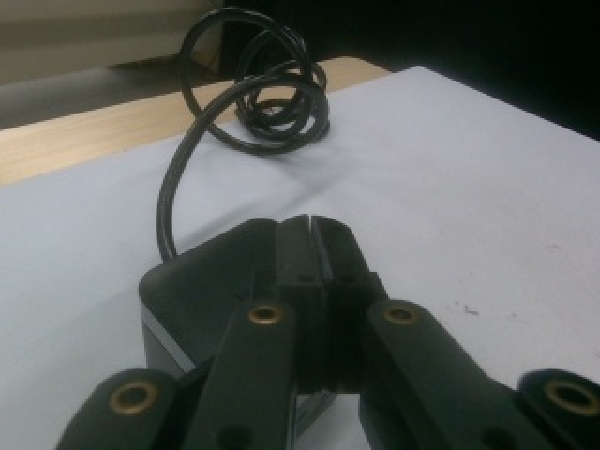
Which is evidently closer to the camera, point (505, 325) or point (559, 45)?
point (505, 325)

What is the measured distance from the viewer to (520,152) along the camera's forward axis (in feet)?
1.251

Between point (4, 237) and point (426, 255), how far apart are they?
23.2 centimetres

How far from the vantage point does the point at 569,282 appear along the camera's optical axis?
0.834ft

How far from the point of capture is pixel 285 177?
0.926ft

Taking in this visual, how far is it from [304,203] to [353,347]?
185 mm

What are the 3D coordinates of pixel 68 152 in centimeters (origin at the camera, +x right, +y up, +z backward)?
(-17.4, 5.4, -29.2)

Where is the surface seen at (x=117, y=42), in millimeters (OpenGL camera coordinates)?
(-613, 613, -1315)

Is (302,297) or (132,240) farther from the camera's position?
(132,240)

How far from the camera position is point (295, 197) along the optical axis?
0.267m

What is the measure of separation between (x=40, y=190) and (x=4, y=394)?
0.411 feet

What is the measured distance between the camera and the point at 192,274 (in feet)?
0.419

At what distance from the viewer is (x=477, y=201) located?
304 mm

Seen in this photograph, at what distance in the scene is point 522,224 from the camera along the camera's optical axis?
294 millimetres

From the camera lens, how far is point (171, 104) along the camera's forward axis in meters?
0.375

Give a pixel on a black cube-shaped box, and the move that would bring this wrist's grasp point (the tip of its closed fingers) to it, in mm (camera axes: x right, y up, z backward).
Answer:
(192, 282), offset (-35, -10, -12)

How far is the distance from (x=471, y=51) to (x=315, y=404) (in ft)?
2.359

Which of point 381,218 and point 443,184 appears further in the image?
point 443,184
